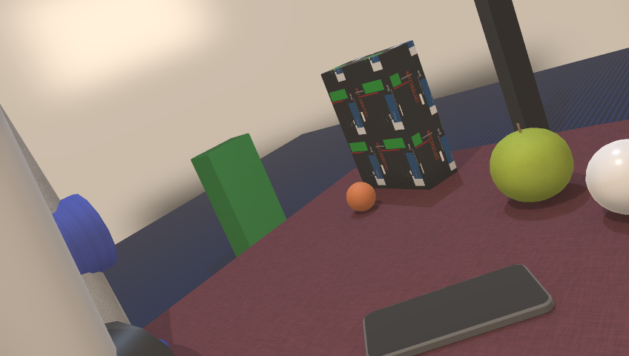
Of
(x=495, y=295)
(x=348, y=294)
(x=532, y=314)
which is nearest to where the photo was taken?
(x=532, y=314)

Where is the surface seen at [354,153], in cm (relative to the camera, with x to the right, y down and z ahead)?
(6.6, -4.0, 82.8)

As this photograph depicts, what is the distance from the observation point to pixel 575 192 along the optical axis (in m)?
0.538

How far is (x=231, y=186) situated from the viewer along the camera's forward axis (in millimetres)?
2487

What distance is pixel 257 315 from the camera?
559mm

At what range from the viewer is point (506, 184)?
537 millimetres

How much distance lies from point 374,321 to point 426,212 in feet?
0.787

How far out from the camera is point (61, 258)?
0.233 m

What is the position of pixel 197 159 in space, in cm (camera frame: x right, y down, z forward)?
(-56.6, -9.2, 247.3)

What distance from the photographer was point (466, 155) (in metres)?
0.804

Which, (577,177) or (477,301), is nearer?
(477,301)

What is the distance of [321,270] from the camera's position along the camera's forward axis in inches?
23.83

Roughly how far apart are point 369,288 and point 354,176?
447 mm

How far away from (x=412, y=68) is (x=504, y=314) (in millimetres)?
409

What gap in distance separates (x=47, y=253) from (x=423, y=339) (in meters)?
0.275

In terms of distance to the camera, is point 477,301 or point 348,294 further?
point 348,294

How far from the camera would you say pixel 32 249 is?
0.218m

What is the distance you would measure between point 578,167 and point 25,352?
58.1 cm

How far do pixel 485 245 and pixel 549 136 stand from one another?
0.434 ft

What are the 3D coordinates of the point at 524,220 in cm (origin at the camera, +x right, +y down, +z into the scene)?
(21.5, 4.4, 52.4)

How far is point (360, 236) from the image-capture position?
0.658 meters

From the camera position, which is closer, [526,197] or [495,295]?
[495,295]

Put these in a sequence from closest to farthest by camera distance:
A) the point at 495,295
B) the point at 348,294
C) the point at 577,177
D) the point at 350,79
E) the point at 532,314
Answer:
the point at 532,314
the point at 495,295
the point at 348,294
the point at 577,177
the point at 350,79
